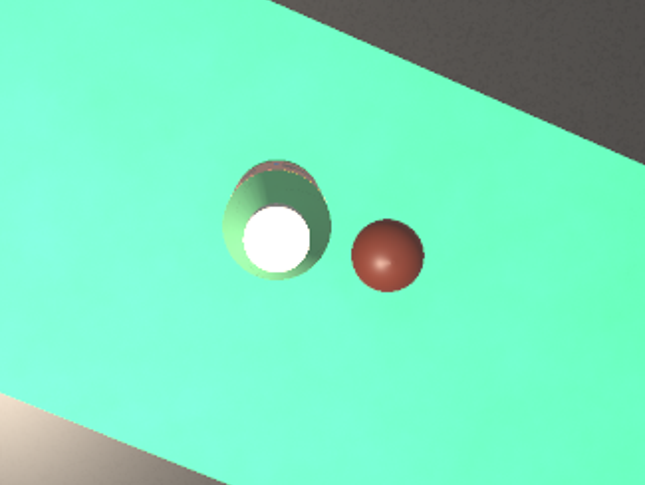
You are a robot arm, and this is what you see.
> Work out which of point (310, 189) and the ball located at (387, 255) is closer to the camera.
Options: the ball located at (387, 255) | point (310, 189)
point (310, 189)
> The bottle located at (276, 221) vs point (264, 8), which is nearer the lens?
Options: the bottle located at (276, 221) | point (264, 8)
the bottle located at (276, 221)
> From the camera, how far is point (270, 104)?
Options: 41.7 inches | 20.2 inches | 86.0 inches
20.2 inches
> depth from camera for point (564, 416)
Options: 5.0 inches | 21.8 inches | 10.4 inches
21.8 inches
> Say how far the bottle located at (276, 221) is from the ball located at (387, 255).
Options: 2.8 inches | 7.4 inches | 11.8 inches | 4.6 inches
4.6 inches
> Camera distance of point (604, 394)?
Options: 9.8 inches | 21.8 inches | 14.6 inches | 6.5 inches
21.8 inches
